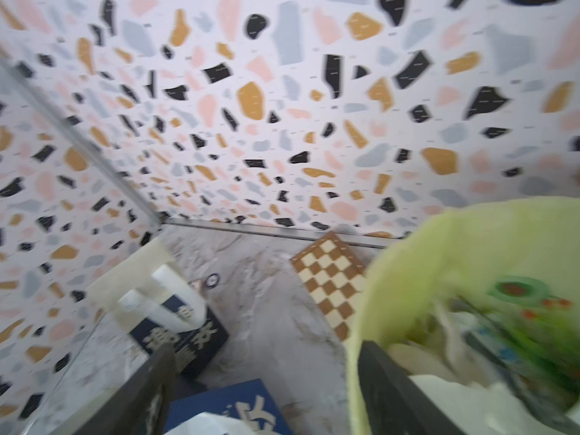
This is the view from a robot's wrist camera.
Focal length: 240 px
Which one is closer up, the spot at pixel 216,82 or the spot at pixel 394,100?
the spot at pixel 394,100
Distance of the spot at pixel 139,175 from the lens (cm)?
72.7 cm
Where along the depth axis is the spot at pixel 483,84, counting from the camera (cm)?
31.3 cm
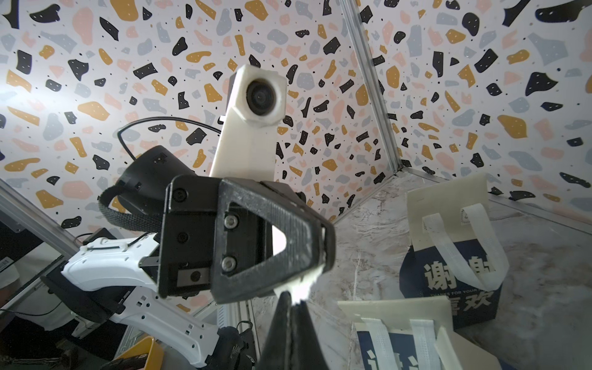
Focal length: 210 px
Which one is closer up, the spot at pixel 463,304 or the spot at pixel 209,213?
the spot at pixel 209,213
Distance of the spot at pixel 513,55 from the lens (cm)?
39.2 cm
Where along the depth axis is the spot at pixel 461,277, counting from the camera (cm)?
32.6 cm
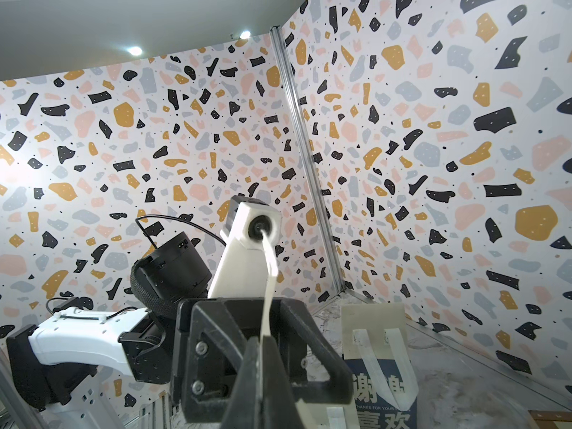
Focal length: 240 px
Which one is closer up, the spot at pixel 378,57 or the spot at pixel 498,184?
the spot at pixel 498,184
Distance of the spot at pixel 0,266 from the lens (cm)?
52.4 cm
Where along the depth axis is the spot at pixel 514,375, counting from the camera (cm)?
58.7 cm
